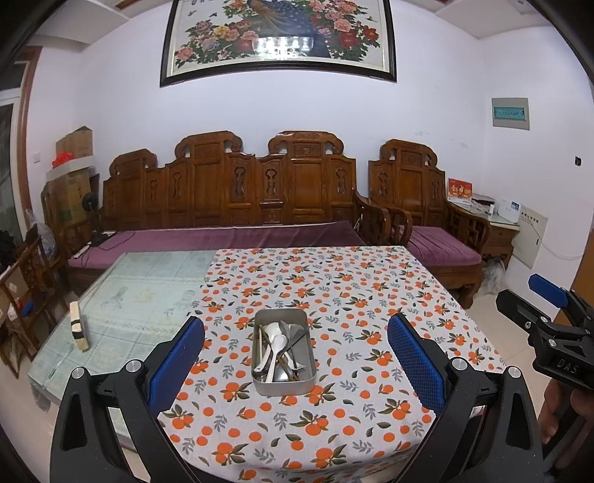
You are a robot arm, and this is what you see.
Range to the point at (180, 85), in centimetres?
120.9cm

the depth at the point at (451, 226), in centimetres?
147.6cm

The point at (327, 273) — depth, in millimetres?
789mm

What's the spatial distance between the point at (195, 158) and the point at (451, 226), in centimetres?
200.4cm

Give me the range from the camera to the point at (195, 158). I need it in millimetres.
1434mm

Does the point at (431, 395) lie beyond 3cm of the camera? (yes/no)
yes

